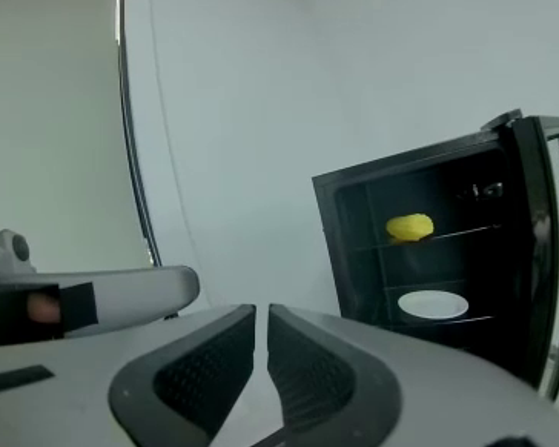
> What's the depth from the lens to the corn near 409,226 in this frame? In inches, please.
Looks like 16.7 inches.
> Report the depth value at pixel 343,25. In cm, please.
About 92.6 centimeters.
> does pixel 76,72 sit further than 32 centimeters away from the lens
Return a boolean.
True
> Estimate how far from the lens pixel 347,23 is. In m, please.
I'd say 0.908 meters.
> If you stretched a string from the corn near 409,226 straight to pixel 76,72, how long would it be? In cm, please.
Roughly 128.4 centimeters.
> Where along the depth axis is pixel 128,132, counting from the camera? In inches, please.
Roughly 30.0 inches from the viewpoint.
